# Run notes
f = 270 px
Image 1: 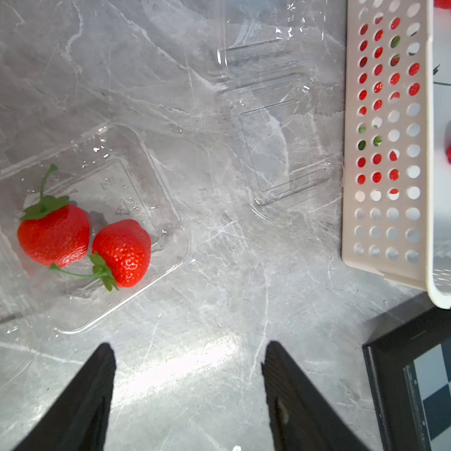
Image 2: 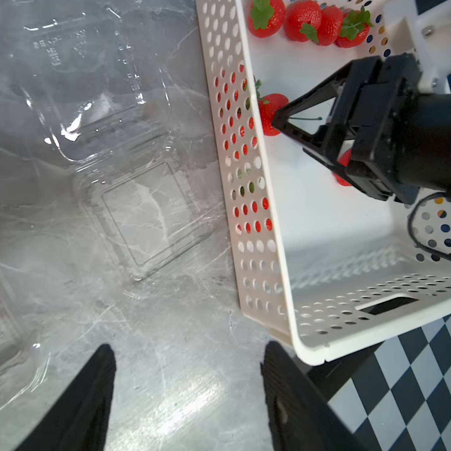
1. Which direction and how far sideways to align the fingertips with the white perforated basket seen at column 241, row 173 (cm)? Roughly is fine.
The side-to-side move that centers the gripper on the white perforated basket seen at column 241, row 173 is 4 centimetres right.
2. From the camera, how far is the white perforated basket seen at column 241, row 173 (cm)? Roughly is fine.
The white perforated basket seen at column 241, row 173 has a depth from the camera of 24 centimetres.
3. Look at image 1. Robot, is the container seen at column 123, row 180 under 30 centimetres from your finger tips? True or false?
True.
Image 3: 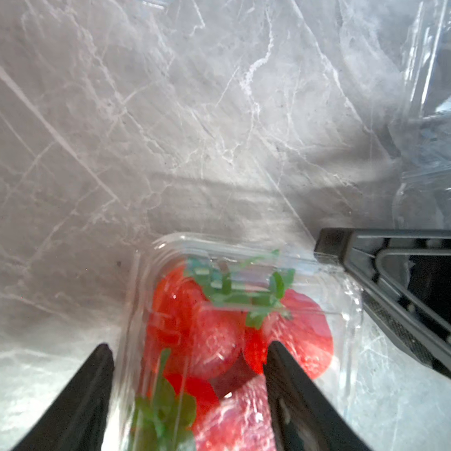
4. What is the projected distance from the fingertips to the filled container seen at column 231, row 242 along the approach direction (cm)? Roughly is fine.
The approach-axis offset between the TCP and the filled container seen at column 231, row 242 is 5 centimetres.
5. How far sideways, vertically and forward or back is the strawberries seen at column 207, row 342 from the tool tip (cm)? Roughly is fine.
In the tool frame, the strawberries seen at column 207, row 342 is offset from the fingertips by 0 centimetres right, 1 centimetre up and 0 centimetres back.
